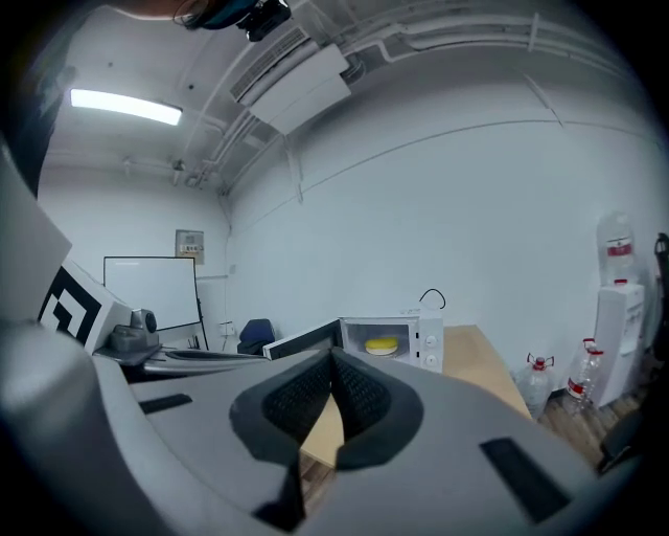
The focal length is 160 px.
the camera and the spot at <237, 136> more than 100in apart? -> No.
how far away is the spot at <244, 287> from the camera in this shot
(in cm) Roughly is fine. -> 204cm.
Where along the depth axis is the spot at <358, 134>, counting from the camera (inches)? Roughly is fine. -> 46in.
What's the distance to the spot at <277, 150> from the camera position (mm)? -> 1720mm.
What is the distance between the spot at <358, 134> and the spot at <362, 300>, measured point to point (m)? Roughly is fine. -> 1.44m.
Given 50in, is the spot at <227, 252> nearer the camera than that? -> No.
